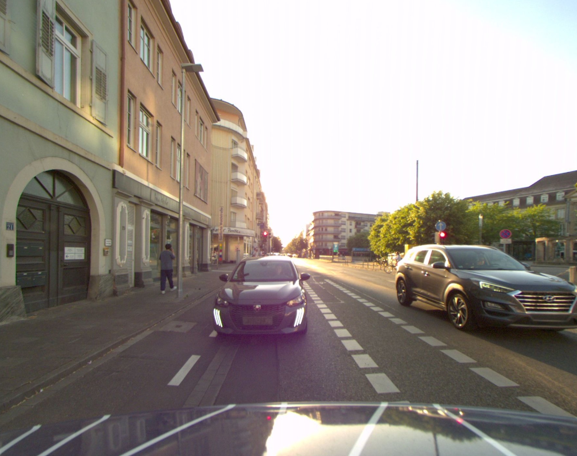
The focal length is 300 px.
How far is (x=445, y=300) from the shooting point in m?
5.82

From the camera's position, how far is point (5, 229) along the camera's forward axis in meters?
5.50

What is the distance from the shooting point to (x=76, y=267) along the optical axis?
303 inches

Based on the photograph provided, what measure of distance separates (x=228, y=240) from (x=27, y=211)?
31417mm

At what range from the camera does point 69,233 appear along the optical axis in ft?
25.8

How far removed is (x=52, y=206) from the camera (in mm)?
6992

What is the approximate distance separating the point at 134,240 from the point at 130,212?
3.33 feet

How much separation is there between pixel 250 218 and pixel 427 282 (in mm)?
41312

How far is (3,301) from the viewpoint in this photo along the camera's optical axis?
17.3ft

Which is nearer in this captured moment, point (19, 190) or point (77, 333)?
point (77, 333)

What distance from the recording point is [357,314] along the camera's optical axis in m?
7.63

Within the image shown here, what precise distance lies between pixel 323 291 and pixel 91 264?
8125mm

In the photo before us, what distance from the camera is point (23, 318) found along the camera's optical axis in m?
5.88

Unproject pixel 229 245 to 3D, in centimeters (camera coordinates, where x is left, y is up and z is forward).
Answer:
(754, -231, 3756)

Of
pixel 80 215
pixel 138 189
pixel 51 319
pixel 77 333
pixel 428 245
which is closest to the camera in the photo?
pixel 77 333

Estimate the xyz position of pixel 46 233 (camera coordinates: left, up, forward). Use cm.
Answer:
(555, -14, 676)

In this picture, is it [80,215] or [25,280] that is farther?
[80,215]

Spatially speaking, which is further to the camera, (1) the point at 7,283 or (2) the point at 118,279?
(2) the point at 118,279

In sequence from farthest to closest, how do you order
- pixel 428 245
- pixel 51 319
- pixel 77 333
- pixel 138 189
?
pixel 428 245 → pixel 138 189 → pixel 51 319 → pixel 77 333

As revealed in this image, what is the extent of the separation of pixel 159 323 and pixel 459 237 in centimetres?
2545

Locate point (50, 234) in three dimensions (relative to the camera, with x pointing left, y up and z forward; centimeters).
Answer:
(559, -17, 693)

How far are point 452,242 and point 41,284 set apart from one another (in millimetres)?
27056

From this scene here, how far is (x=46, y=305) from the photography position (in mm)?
6656
